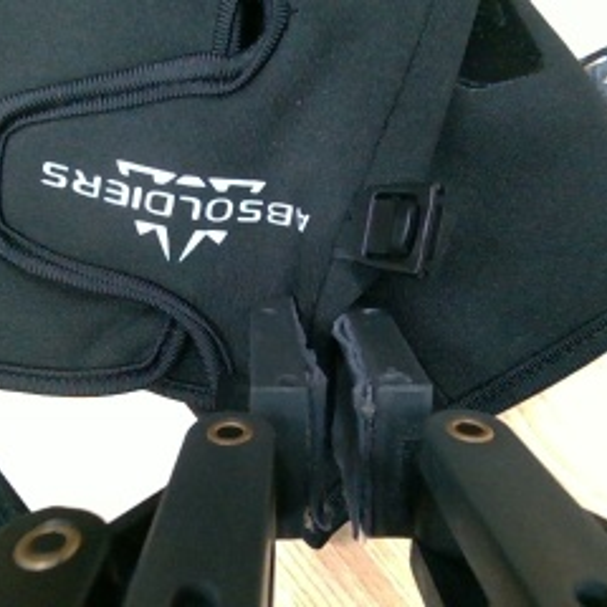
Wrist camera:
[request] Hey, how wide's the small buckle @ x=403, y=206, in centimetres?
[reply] 1.1 centimetres
